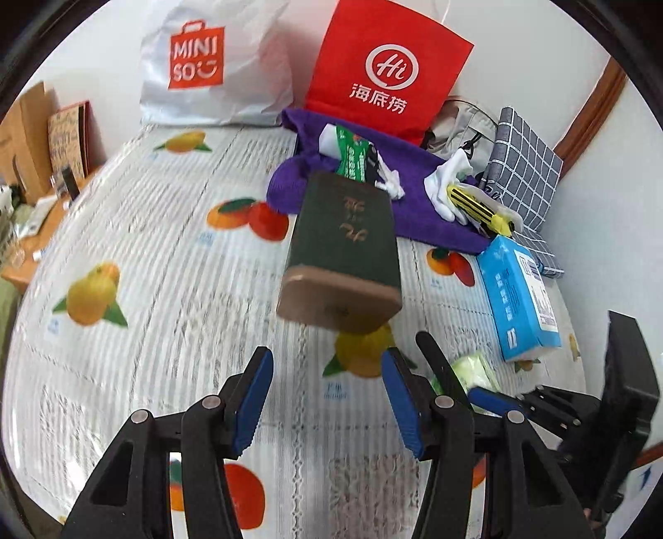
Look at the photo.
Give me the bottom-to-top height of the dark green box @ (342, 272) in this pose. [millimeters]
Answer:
63
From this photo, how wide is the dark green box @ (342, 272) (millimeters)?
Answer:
76
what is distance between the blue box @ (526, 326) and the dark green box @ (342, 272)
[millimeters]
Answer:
231
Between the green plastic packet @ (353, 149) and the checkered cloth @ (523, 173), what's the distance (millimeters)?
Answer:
369
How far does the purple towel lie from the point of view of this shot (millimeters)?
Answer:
265
